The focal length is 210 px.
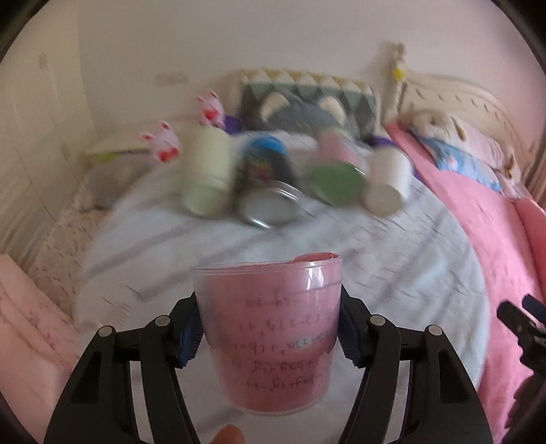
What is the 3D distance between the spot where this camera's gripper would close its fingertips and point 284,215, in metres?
0.10

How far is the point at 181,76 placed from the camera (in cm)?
97.8

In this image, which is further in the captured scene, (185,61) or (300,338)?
(185,61)

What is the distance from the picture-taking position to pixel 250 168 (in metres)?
0.22

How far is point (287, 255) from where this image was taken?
21.1 centimetres

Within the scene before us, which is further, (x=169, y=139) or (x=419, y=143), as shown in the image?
(x=419, y=143)

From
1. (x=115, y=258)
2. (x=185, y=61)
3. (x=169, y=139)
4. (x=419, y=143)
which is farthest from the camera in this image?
(x=185, y=61)

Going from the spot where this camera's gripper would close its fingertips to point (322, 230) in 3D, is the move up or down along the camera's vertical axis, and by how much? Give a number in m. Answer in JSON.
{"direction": "up", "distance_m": 0.029}

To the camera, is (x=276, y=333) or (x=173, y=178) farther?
(x=173, y=178)

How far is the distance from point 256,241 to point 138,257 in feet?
0.44

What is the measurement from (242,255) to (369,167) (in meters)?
0.21

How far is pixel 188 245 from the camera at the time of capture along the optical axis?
213mm

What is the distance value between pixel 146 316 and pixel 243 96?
3.303 feet

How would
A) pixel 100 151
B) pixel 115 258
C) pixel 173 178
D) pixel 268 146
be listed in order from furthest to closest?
pixel 100 151 → pixel 173 178 → pixel 268 146 → pixel 115 258

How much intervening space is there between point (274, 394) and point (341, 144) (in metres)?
0.28

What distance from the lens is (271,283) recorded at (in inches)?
2.92

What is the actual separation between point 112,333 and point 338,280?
0.329 ft

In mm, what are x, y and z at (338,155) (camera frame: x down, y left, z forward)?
(-84, -85, 236)

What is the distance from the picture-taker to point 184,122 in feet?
3.78

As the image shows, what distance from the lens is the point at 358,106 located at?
0.82 m

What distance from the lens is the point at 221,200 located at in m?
0.23

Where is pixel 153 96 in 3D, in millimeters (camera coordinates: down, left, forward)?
(-880, 788, 1080)

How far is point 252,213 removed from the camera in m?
0.21

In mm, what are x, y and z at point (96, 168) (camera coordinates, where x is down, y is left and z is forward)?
(-331, 1007, 890)

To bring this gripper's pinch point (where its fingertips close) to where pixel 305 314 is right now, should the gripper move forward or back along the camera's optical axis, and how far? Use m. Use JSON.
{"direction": "back", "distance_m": 0.056}

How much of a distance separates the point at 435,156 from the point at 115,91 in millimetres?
2086

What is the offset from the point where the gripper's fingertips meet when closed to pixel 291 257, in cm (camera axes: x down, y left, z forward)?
(-0.3, -2.4, 7.9)
